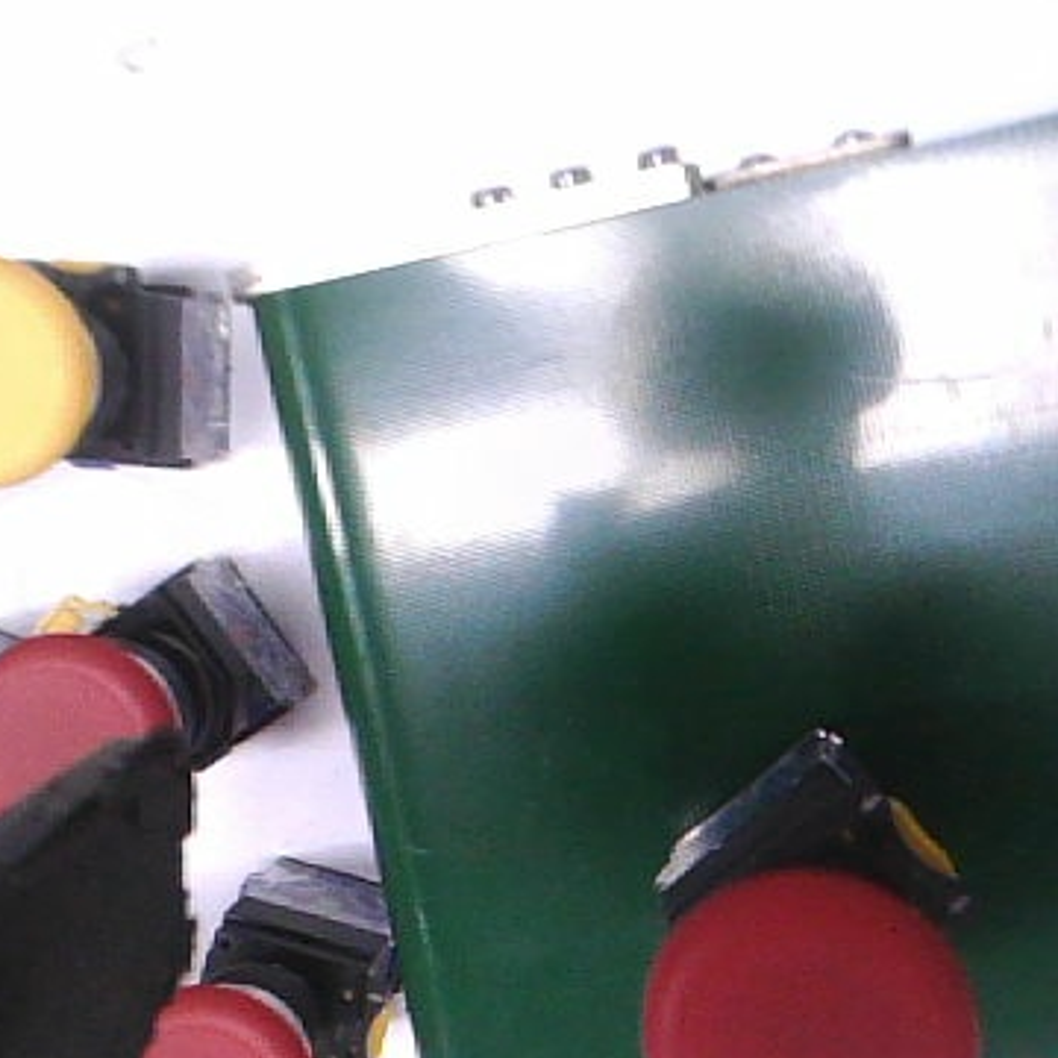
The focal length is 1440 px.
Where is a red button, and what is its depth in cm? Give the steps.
Location: (809, 1009)
Edge pixels: (645, 1033), (977, 1033)
Apparent size = 977 - 645 = 332 px
True size ≈ 3.7 cm
Distance = focal length · true size / apparent size = 1440 · 3.7 / 332 = 16.0 cm
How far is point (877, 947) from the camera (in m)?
0.16
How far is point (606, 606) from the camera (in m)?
0.23
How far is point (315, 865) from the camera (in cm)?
31.0
